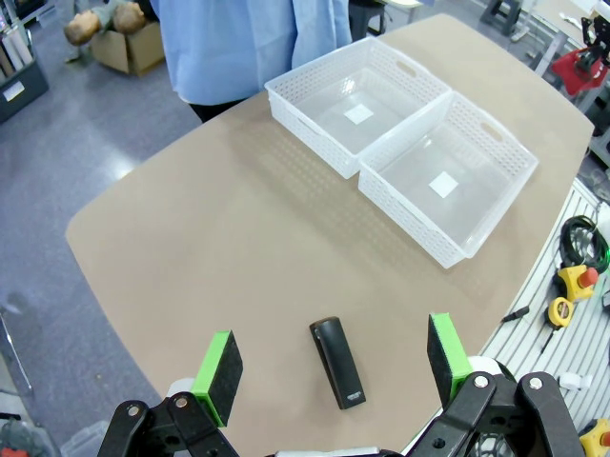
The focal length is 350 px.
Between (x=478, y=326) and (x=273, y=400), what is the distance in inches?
12.41

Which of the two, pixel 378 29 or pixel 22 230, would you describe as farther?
pixel 378 29

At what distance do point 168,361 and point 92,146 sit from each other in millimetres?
1790

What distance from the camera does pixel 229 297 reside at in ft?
1.510

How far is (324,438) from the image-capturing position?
0.385 metres

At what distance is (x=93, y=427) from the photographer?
1038 millimetres

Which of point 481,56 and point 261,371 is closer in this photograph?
point 261,371

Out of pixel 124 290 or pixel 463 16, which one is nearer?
pixel 124 290

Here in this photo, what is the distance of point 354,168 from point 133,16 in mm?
1893

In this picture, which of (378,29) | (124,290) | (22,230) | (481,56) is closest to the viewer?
(124,290)

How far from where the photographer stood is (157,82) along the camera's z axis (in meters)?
1.946

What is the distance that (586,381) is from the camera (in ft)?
1.639

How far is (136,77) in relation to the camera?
1971mm

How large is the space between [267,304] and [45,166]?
6.406ft

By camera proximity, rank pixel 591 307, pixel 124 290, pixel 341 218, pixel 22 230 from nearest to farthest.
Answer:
pixel 124 290, pixel 341 218, pixel 591 307, pixel 22 230

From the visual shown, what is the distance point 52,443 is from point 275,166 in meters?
1.452

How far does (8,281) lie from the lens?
128.2cm

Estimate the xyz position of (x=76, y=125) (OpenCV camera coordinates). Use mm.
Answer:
(-1440, -684, 1767)

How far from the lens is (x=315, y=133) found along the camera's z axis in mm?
531

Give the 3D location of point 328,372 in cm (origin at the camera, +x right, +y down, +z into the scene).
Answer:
(2.8, 17.4, 40.9)

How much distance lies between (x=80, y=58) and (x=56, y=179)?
4.220ft

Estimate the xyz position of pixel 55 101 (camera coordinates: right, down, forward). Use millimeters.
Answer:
(-1779, -944, 1875)

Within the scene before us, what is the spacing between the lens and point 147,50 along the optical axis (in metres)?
1.827
